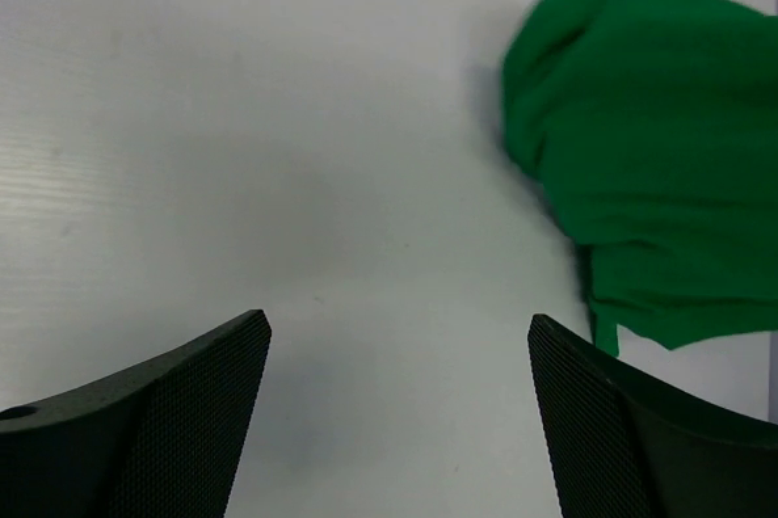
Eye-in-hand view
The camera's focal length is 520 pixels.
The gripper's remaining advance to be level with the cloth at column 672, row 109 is 16.4 cm.
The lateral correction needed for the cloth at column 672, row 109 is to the right.
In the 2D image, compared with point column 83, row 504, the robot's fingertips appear higher.
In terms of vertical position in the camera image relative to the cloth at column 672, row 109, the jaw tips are further down.
